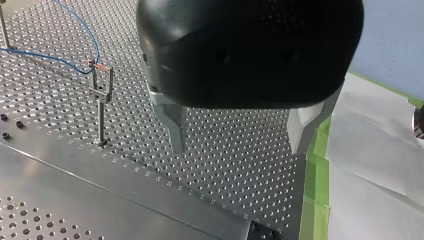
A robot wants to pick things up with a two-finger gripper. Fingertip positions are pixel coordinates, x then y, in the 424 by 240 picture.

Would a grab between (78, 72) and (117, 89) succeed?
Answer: Yes

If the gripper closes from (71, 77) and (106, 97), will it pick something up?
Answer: No

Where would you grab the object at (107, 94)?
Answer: [[81, 70], [117, 88]]

